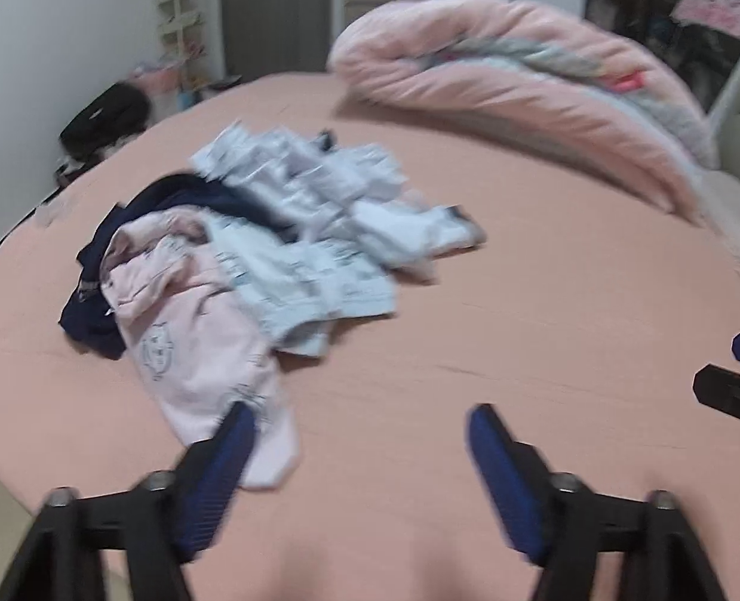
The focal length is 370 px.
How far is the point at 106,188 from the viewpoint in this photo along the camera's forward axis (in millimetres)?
588

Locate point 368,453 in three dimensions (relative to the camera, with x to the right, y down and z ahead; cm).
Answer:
(-0.1, 12.4, 28.0)

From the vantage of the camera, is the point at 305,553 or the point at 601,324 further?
the point at 601,324

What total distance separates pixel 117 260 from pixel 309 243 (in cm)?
21.1

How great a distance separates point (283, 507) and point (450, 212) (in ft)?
1.359

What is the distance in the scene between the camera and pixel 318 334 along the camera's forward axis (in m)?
0.341

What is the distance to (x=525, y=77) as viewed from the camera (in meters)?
0.656

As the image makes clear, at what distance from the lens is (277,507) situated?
0.243 m

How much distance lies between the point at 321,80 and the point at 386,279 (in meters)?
1.071

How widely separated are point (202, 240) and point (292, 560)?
12.03 inches

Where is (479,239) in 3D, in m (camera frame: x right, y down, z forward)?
(0.149, -0.084, 0.483)

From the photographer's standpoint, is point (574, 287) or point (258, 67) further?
point (258, 67)

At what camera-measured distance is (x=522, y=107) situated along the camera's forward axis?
675 millimetres

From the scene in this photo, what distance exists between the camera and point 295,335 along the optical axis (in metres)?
0.332

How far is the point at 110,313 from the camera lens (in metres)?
0.325

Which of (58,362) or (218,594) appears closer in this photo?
(218,594)

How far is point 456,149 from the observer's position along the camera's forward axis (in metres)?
0.719
